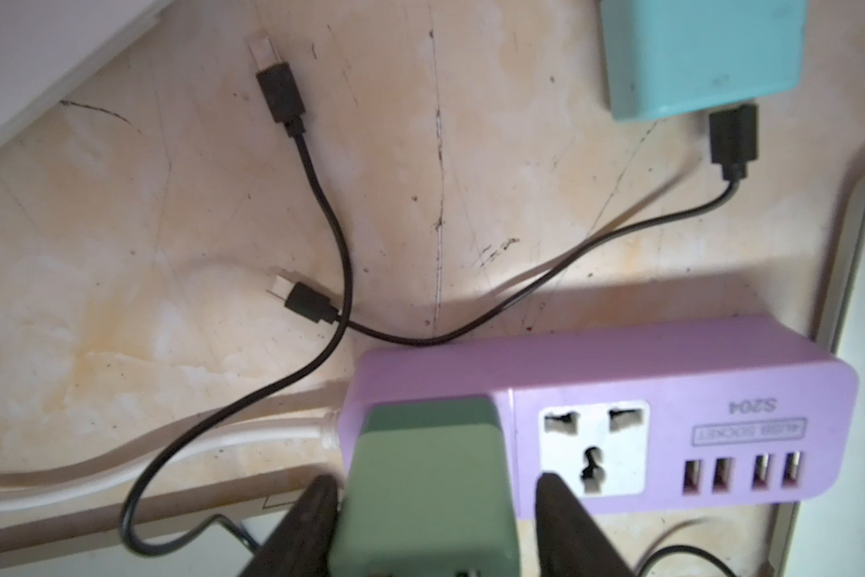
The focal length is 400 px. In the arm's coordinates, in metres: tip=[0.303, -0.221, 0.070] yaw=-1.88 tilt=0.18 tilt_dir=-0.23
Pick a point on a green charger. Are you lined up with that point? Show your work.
Green charger: pixel (424, 541)
Going straight down, the gripper lands at: (431, 495)
Offset right in the picture ≈ -0.002 m
Offset up in the picture ≈ 0.004 m
Picture right, in the arm's axes = (cos(yaw), sin(yaw)) = (cos(-1.88), sin(-1.88)) = (-0.304, -0.953)
Picture up, in the arm's axes = (-sin(yaw), cos(yaw)) = (0.953, -0.304)
Move = offset right * picture right + offset up * picture up = -0.002 * (-0.304, -0.953) + 0.004 * (0.953, -0.304) = (0.004, 0.001) m
New position = tip + move = (0.303, -0.221) + (0.004, 0.001) = (0.307, -0.220) m
Length of the move = sqrt(0.004^2 + 0.001^2) = 0.004 m
Lined up (within 0.02 m)? 0.004 < 0.02, so yes
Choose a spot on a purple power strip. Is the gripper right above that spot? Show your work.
Purple power strip: pixel (658, 368)
Going straight down, the gripper lands at: (431, 495)
Offset right in the picture ≈ 0.068 m
Offset up in the picture ≈ 0.013 m
Picture right, in the arm's axes = (cos(yaw), sin(yaw)) = (cos(-1.88), sin(-1.88)) = (-0.304, -0.953)
Picture up, in the arm's axes = (-sin(yaw), cos(yaw)) = (0.953, -0.304)
Move = offset right * picture right + offset up * picture up = 0.068 * (-0.304, -0.953) + 0.013 * (0.953, -0.304) = (-0.008, -0.069) m
New position = tip + move = (0.303, -0.221) + (-0.008, -0.069) = (0.295, -0.290) m
Length of the move = sqrt((-0.008)^2 + (-0.069)^2) = 0.069 m
Lined up (within 0.02 m)? 0.069 >= 0.02, so no
